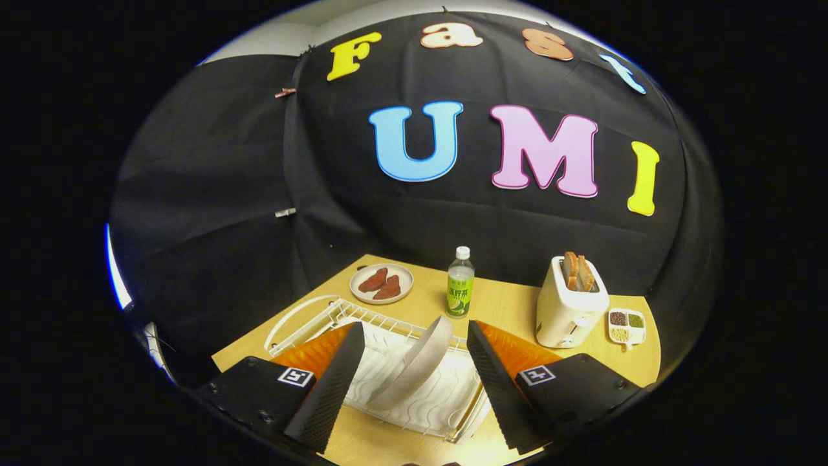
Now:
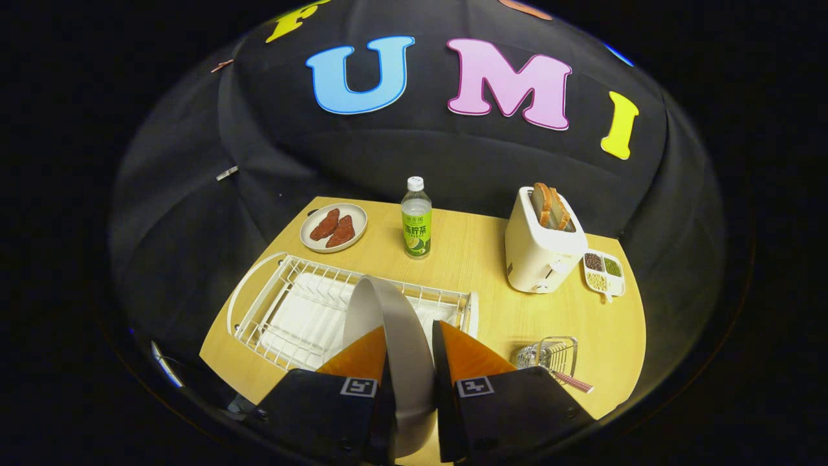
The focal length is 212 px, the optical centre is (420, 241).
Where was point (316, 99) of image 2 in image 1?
[378, 161]
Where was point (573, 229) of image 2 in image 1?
[597, 290]
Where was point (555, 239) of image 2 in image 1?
[580, 299]
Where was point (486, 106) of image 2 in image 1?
[525, 179]
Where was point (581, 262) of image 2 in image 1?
[606, 319]
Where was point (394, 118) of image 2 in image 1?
[444, 189]
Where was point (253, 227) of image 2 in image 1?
[300, 270]
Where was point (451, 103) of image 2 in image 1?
[495, 177]
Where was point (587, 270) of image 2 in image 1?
[611, 326]
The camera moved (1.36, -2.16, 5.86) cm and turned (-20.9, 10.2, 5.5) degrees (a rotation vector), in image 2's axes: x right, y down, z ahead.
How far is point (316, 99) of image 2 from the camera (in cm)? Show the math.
Match in image 1: (378, 161)
Lens distortion: too large to triangulate
Depth ≈ 42.7 cm
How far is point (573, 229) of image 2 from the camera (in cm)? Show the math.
Match in image 1: (597, 290)
Lens distortion: too large to triangulate
Depth ≈ 33.5 cm
